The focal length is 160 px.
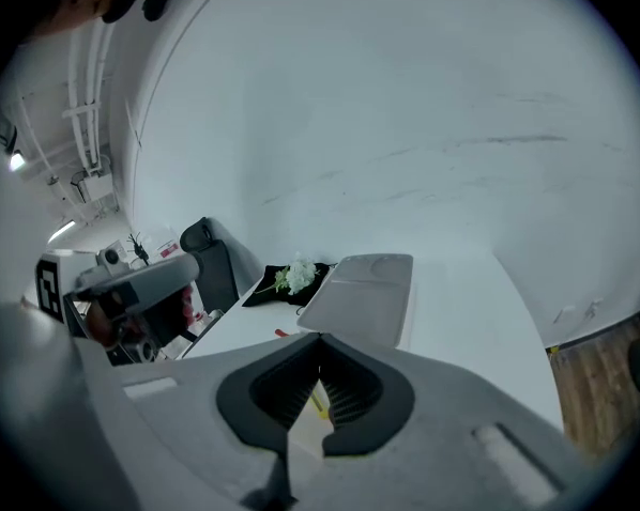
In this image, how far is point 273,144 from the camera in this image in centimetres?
44.6

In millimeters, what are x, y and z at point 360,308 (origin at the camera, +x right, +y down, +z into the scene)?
(82, 109, 319)

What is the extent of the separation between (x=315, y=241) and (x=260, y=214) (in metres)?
0.256

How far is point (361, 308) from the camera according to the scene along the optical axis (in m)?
0.319

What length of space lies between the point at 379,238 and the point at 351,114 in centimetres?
35.3

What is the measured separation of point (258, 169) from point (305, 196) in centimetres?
20.8

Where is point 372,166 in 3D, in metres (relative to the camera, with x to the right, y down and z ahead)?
(0.136, -0.231, 0.375)

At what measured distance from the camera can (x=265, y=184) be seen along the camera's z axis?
54.1 centimetres

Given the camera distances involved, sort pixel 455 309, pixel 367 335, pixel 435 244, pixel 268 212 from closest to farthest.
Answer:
1. pixel 367 335
2. pixel 455 309
3. pixel 435 244
4. pixel 268 212

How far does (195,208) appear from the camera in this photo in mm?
827

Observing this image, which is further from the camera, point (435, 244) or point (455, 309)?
point (435, 244)

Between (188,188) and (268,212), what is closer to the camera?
(268,212)

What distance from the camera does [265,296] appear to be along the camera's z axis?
57.7 centimetres

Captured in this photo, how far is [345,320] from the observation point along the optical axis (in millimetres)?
303

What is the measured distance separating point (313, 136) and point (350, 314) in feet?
1.528

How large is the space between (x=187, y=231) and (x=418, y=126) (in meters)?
1.230

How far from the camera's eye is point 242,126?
0.443 meters

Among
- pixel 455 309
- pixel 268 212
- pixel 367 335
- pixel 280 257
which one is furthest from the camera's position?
pixel 280 257

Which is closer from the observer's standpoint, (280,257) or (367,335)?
(367,335)

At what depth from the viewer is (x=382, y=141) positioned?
331 millimetres

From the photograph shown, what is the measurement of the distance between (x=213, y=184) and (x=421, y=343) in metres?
0.958

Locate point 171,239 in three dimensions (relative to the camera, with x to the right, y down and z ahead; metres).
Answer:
(-1.386, -0.141, 1.202)

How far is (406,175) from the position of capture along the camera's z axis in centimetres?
35.2
